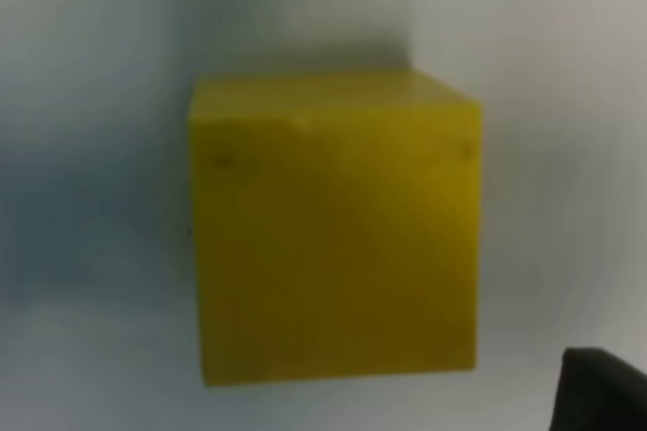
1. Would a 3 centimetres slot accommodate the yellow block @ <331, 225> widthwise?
No
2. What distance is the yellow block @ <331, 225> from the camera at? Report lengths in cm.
11.2
